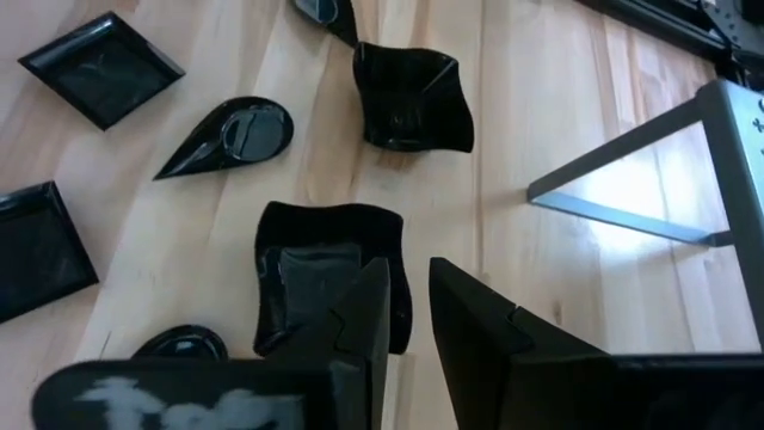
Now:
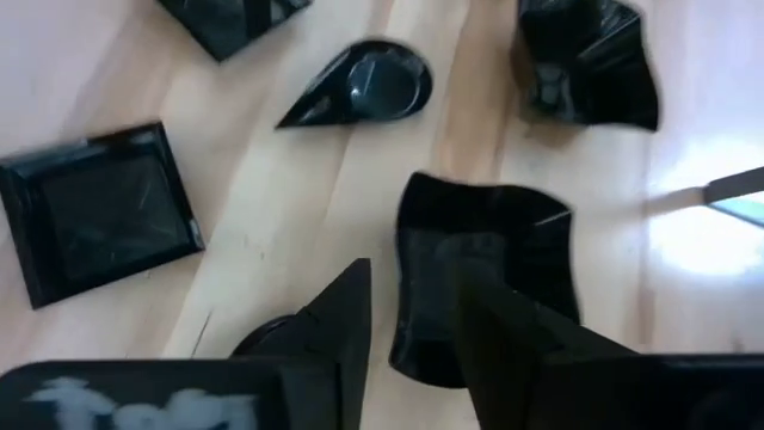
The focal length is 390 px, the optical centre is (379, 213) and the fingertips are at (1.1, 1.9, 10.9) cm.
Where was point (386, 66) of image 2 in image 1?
[253, 118]
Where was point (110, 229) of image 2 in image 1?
[12, 274]
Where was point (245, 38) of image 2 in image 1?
[126, 108]
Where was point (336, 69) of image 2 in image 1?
[208, 125]
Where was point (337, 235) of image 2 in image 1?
[218, 259]
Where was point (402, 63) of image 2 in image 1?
[267, 115]
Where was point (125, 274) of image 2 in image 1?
[28, 309]
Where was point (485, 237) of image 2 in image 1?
[337, 247]
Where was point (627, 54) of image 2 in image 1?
[451, 92]
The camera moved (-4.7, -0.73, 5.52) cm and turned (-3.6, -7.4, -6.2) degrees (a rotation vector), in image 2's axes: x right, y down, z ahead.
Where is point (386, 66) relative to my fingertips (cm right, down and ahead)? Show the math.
Match in image 1: (253, 118)
Lens distortion: small
Without the rotation = (253, 118) rotated by (3.6, 7.4, 6.2) degrees = (317, 85)
Disparity in x = 317 - 386 = -69 px
Pixels from centre = 317 - 379 = -62 px
Depth = (focal length × move right - pixels from centre × move ahead) / disparity = (390 × (-4.7) - (-62) × 5.52) / (-69) = (-1833 - (-342.24)) / (-69) = -1490.76 / (-69) = 21.6 cm
Right of the camera = (x - centre x) × depth / focal length = (386 - 379) × 21.6 / 390 = 0.4 cm
Down from the camera = (y - centre y) × depth / focal length = (66 - 213) × 21.6 / 390 = -8.1 cm
From the fingertips = (right, down, depth) - fingertips = (0.4, -8.1, 21.6) - (1.1, 1.9, 10.9) = (-0.7, -10.0, 10.7) cm
Between the fingers? no
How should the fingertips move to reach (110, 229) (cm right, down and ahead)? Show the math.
Match in image 1: (12, 274)
Lens distortion: small
Without the rotation = (12, 274) rotated by (3.6, 7.4, 6.2) degrees = (96, 211)
Disparity in y = 211 - 229 = -18 px
Pixels from centre = 211 - 213 = -2 px
Depth = (focal length × move down - pixels from centre × move ahead) / disparity = (390 × (-0.73) - (-2) × 5.52) / (-18) = (-284.7 - (-11.04)) / (-18) = -273.66 / (-18) = 15.2 cm
Right of the camera = (x - centre x) × depth / focal length = (110 - 379) × 15.2 / 390 = -10.5 cm
Down from the camera = (y - centre y) × depth / focal length = (229 - 213) × 15.2 / 390 = 0.6 cm
From the fingertips = (right, down, depth) - fingertips = (-10.5, 0.6, 15.2) - (1.1, 1.9, 10.9) = (-11.6, -1.3, 4.3) cm
Between the fingers? no
